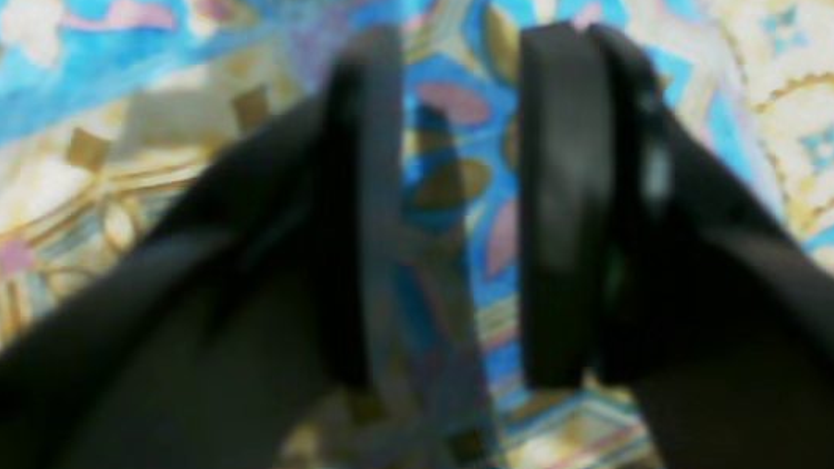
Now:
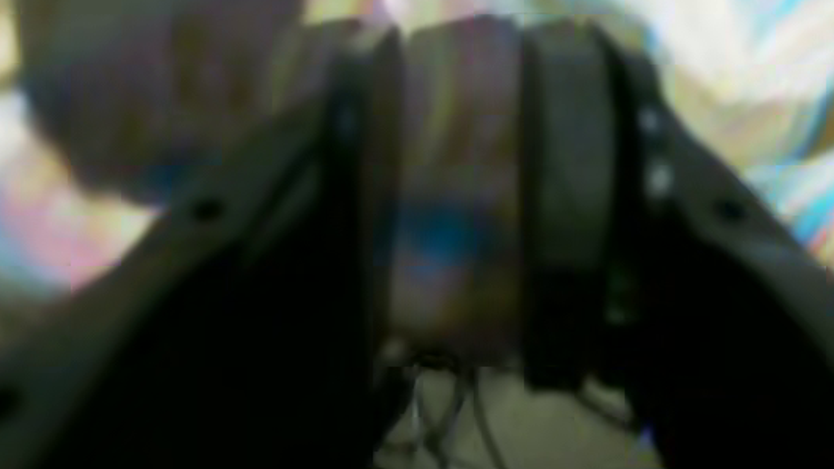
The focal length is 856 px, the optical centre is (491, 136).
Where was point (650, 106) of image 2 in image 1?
on the gripper
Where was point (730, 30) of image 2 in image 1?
out of view
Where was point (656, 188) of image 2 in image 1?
on the gripper
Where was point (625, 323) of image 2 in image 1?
on the gripper
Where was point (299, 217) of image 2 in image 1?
on the gripper
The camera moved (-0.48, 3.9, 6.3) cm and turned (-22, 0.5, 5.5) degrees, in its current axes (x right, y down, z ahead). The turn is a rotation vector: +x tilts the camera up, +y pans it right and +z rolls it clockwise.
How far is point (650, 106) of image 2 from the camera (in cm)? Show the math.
In image 1: it moves with the camera, so can't triangulate
Estimated depth: about 9.9 cm
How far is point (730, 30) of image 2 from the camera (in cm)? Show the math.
In image 1: out of view, so can't triangulate
Estimated depth: about 14.5 cm
